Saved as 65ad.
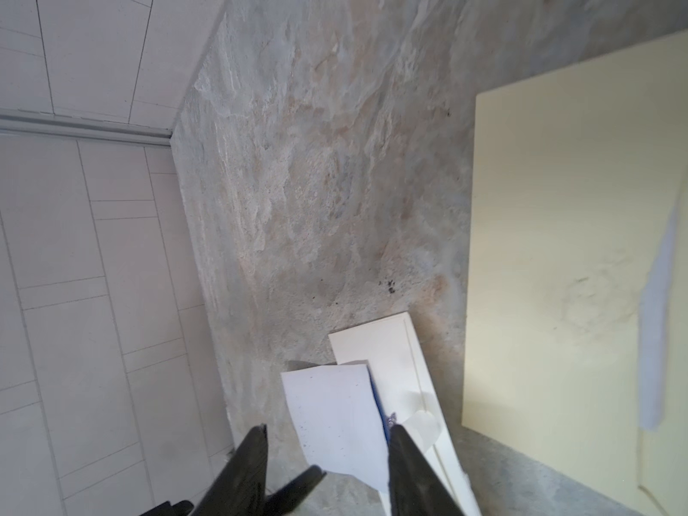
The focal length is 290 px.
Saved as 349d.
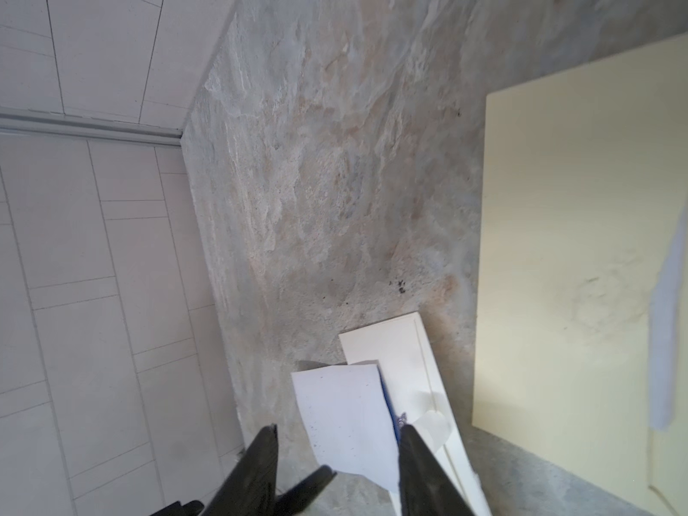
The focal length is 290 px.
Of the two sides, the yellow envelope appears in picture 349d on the right.
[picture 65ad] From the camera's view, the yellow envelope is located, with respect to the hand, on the right.
